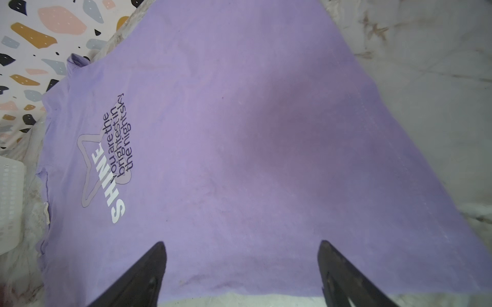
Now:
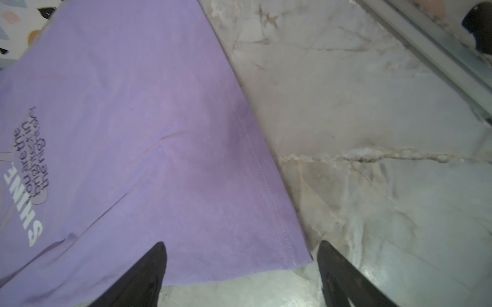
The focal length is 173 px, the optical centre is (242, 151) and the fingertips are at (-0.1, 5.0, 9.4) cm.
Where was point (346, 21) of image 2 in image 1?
[487, 43]
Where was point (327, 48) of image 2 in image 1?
[454, 74]
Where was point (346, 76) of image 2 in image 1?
[477, 112]
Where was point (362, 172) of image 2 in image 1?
[480, 234]
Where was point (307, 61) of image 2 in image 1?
[421, 86]
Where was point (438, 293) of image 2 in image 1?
out of view
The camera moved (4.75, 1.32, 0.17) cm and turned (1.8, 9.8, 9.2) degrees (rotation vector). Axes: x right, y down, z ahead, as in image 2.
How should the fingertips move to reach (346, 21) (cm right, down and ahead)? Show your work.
Match in image 1: (487, 43)
Lens distortion: small
Corrected for the turn = (487, 43) rotated by (-1.8, -9.8, -9.2) degrees = (397, 40)
Disparity in x = 397 - 346 = 51 px
Pixels from centre = 397 - 242 = 155 px
Depth = (focal length * move right - pixels from centre * move ahead) / disparity = (173 * 4.75 - 155 * 0.17) / 51 = (821.75 - 26.35) / 51 = 795.4 / 51 = 15.6 cm
Right of the camera ~ 9.4 cm
Down from the camera ~ -11.1 cm
Offset = (right, down, depth) - fingertips = (9.4, -11.1, 15.6) - (-0.1, 5.0, 9.4) = (9.5, -16.1, 6.2) cm
Would closing now pinch that exact spot? no
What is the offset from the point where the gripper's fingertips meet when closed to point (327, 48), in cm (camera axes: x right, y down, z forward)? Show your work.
Match in image 1: (454, 74)
Lens distortion: small
Corrected for the turn = (454, 74) rotated by (-1.8, -9.8, -9.2) degrees = (379, 67)
Disparity in x = 379 - 327 = 52 px
Pixels from centre = 379 - 242 = 137 px
Depth = (focal length * move right - pixels from centre * move ahead) / disparity = (173 * 4.75 - 137 * 0.17) / 52 = (821.75 - 23.29) / 52 = 798.46 / 52 = 15.4 cm
Right of the camera ~ 7.6 cm
Down from the camera ~ -8.6 cm
Offset = (right, down, depth) - fingertips = (7.6, -8.6, 15.4) - (-0.1, 5.0, 9.4) = (7.7, -13.6, 6.0) cm
Would closing now pinch that exact spot? no
